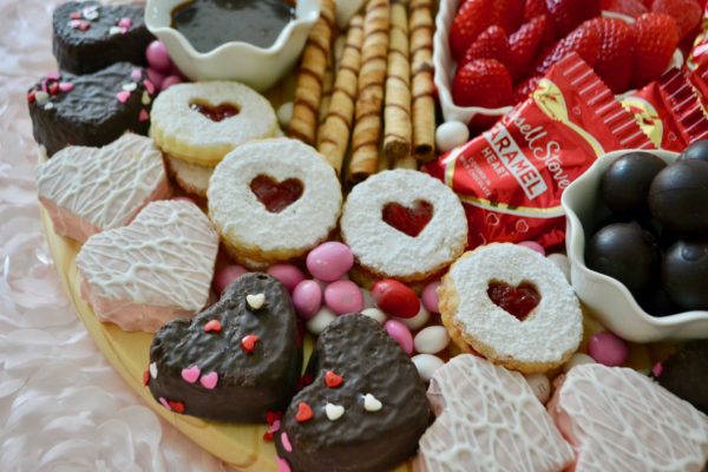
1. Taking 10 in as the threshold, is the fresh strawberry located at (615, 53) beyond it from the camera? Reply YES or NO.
YES
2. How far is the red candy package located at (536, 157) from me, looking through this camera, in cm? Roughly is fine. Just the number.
46
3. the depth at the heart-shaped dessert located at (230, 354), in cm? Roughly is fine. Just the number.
39
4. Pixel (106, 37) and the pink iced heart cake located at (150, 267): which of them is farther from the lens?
pixel (106, 37)
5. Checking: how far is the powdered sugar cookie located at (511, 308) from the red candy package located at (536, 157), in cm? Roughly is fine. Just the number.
8
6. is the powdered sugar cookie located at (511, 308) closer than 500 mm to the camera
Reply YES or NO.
YES
